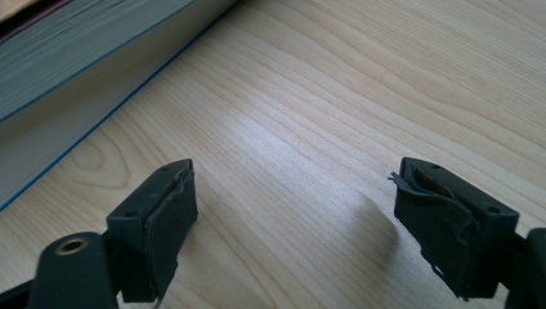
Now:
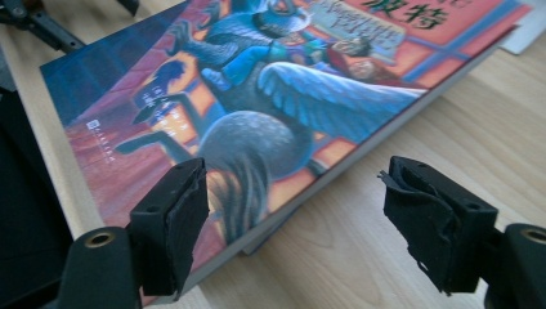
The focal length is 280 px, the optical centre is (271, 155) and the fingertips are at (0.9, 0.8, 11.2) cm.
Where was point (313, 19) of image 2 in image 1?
out of view
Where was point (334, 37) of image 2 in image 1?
out of view
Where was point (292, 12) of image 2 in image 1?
out of view
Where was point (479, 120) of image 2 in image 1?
[333, 10]
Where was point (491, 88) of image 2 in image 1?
out of view
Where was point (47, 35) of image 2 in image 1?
out of view
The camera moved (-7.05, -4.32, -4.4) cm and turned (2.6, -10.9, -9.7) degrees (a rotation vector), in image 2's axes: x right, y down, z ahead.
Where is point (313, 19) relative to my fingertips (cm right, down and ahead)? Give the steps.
In image 1: out of view, so can't triangulate
Estimated depth ≈ 18.4 cm
Right of the camera = (x − centre x) × depth ÷ focal length = (313 − 271) × 18.4 ÷ 280 = 2.8 cm
Down from the camera = (y − centre y) × depth ÷ focal length = (19 − 155) × 18.4 ÷ 280 = -8.9 cm
Offset = (right, down, depth) − fingertips = (2.8, -8.9, 18.4) − (0.9, 0.8, 11.2) = (1.9, -9.7, 7.2) cm
Would closing now pinch that exact spot? no
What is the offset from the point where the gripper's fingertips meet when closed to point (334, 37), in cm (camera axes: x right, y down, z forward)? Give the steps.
In image 1: out of view, so can't triangulate
Estimated depth ≈ 17.3 cm
Right of the camera = (x − centre x) × depth ÷ focal length = (334 − 271) × 17.3 ÷ 280 = 3.9 cm
Down from the camera = (y − centre y) × depth ÷ focal length = (37 − 155) × 17.3 ÷ 280 = -7.3 cm
Offset = (right, down, depth) − fingertips = (3.9, -7.3, 17.3) − (0.9, 0.8, 11.2) = (3.0, -8.1, 6.1) cm
Would closing now pinch that exact spot? no
